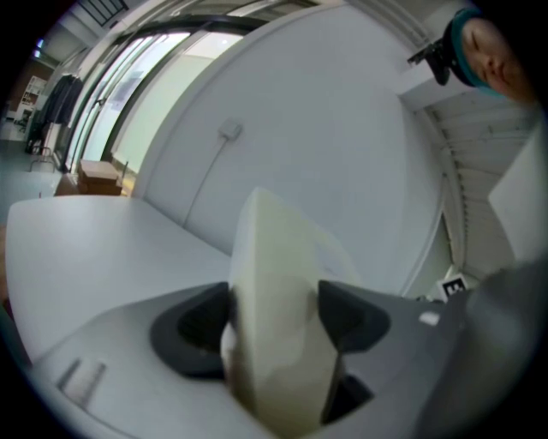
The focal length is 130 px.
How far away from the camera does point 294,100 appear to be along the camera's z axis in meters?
0.522

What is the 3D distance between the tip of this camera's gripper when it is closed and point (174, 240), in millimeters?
481

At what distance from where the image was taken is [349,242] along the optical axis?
68.8 cm

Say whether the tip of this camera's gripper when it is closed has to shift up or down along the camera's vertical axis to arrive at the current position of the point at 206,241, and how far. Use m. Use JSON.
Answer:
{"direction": "down", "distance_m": 0.054}

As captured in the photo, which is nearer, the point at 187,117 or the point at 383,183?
the point at 187,117

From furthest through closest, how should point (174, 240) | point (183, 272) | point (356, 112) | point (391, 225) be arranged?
point (391, 225) > point (356, 112) > point (174, 240) > point (183, 272)

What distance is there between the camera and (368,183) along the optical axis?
2.130 feet

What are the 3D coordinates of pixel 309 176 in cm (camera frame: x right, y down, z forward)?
(16.9, -20.8, 59.6)

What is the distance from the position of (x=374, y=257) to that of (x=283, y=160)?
86.3 cm

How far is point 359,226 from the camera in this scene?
2.239 feet

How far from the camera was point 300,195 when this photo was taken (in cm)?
60.5

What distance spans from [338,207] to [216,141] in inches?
27.14

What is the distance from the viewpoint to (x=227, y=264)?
0.467 metres

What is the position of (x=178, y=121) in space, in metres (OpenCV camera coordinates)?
(-0.476, -0.486, 0.460)

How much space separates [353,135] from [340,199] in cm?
38.7

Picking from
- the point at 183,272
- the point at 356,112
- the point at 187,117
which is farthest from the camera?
the point at 356,112

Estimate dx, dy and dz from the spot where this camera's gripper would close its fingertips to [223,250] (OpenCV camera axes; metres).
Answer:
(-0.254, 0.100, 0.484)

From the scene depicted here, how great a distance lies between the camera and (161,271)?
10.19 inches

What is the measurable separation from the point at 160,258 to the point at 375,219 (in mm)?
1052

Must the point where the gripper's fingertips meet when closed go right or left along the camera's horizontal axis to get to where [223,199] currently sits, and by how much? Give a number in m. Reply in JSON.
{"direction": "left", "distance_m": 0.243}

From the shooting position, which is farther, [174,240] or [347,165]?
[347,165]

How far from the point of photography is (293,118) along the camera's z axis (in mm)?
539

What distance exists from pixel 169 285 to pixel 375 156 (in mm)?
1102

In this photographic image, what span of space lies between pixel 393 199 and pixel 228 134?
1.074 metres

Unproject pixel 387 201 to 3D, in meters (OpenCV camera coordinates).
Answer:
(0.748, -0.120, 0.693)

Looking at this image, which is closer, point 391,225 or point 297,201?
point 297,201

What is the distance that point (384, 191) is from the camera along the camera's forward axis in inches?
26.68
